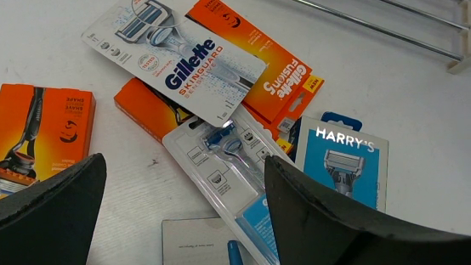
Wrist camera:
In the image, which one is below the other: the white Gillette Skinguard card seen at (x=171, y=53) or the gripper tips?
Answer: the gripper tips
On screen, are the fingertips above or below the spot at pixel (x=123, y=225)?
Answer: above
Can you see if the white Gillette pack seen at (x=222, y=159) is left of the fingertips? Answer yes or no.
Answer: no
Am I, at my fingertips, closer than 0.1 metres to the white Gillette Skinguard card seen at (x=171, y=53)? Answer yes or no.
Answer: no
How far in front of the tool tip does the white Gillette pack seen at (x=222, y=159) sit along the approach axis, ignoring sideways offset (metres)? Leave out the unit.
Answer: 0.120
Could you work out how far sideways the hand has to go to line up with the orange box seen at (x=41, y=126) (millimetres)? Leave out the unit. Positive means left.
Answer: 166
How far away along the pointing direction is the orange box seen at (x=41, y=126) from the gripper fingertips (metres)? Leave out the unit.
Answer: 0.141
